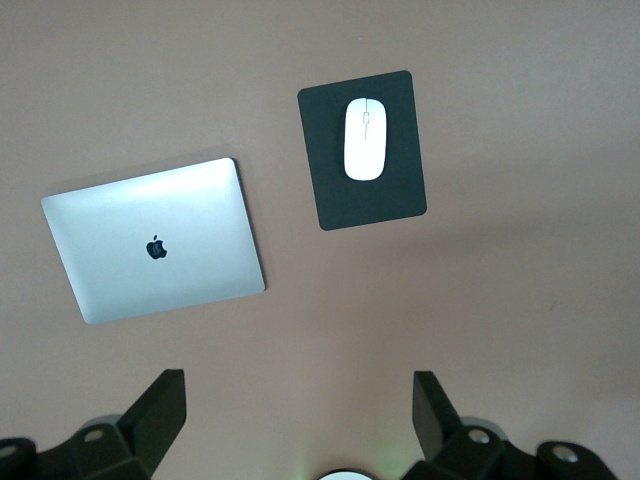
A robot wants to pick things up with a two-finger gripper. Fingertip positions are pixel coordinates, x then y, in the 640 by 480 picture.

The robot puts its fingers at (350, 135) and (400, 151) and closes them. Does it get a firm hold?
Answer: No

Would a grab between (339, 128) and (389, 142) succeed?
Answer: Yes

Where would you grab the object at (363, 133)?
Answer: [[337, 140], [390, 140]]

